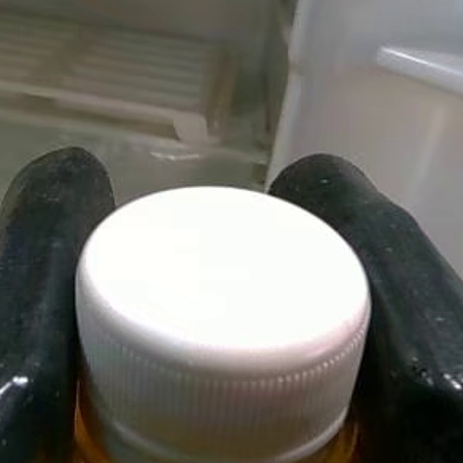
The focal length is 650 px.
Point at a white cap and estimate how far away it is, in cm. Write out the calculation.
Location: (223, 303)
Endpoints: (81, 344), (361, 344)
Size in the image = 361 - 81 = 280 px
True size ≈ 2.6 cm
Distance = focal length · true size / size in the image = 650 · 2.6 / 280 = 6.0 cm
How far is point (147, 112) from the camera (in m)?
0.532
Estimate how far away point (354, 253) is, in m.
0.066
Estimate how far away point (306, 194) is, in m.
0.085
